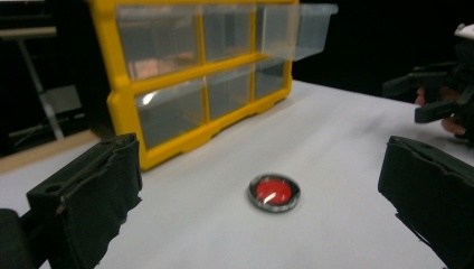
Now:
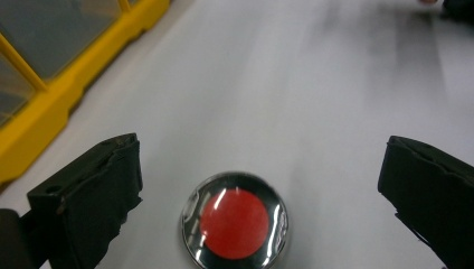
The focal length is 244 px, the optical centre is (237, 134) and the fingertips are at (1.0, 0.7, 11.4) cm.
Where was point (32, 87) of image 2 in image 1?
[203, 121]
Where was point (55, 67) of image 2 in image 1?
[216, 116]
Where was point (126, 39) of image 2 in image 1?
[246, 115]
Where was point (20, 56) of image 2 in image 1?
[207, 107]
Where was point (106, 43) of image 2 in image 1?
[237, 113]
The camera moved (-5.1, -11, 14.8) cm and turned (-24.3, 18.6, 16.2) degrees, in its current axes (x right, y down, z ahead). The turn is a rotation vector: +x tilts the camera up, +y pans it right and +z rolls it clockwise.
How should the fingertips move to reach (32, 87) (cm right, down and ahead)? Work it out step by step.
Same point in image 1: (203, 121)
Lens distortion: small
Without the rotation = (203, 121) rotated by (24.3, -18.6, -16.2) degrees = (85, 26)
Disparity in y = 26 - 87 = -61 px
Pixels from centre = 26 - 134 = -108 px
Depth = (focal length × move down - pixels from centre × move ahead) / disparity = (244 × (-11) - (-108) × 14.8) / (-61) = (-2684 - (-1598.4)) / (-61) = -1085.6 / (-61) = 17.8 cm
Right of the camera = (x - centre x) × depth / focal length = (32 - 237) × 17.8 / 244 = -15.0 cm
Down from the camera = (y - centre y) × depth / focal length = (87 - 134) × 17.8 / 244 = -3.4 cm
Offset = (right, down, depth) - fingertips = (-15.0, -3.4, 17.8) - (1.0, 0.7, 11.4) = (-16.0, -4.1, 6.4) cm
Between the fingers? no
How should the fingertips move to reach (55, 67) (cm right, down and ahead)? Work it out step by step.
Same point in image 1: (216, 116)
Lens distortion: small
Without the rotation = (216, 116) rotated by (24.3, -18.6, -16.2) degrees = (99, 16)
Disparity in y = 16 - 67 = -51 px
Pixels from centre = 16 - 134 = -118 px
Depth = (focal length × move down - pixels from centre × move ahead) / disparity = (244 × (-11) - (-118) × 14.8) / (-51) = (-2684 - (-1746.4)) / (-51) = -937.6 / (-51) = 18.4 cm
Right of the camera ≈ -14.0 cm
Down from the camera ≈ -5.2 cm
Offset = (right, down, depth) - fingertips = (-14.0, -5.2, 18.4) - (1.0, 0.7, 11.4) = (-15.0, -5.9, 7.0) cm
Between the fingers? no
